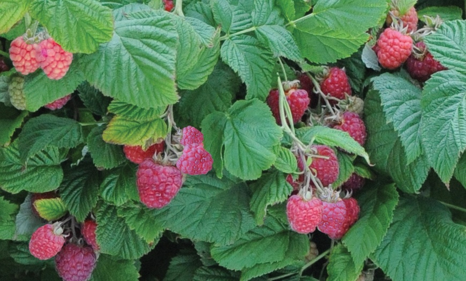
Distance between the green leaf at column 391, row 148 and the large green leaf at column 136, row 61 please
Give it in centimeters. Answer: 17 cm
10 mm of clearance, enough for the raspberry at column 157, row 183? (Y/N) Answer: N
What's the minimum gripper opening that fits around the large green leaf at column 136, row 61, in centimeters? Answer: 4 cm
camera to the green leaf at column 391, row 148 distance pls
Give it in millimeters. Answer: 424 mm
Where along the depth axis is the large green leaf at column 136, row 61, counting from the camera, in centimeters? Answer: 32 cm
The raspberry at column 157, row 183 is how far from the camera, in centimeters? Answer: 37 cm
